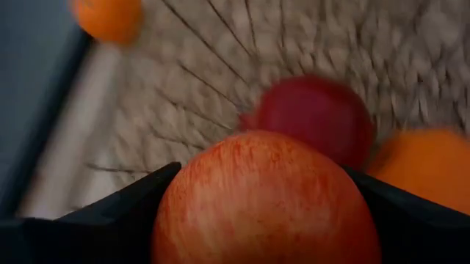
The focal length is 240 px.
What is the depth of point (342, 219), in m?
0.070
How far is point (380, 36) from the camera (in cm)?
21.4
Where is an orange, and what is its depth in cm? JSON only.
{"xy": [108, 17], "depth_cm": 26.6}
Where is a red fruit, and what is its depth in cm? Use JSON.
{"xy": [263, 204], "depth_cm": 7.1}
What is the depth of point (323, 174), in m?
0.074
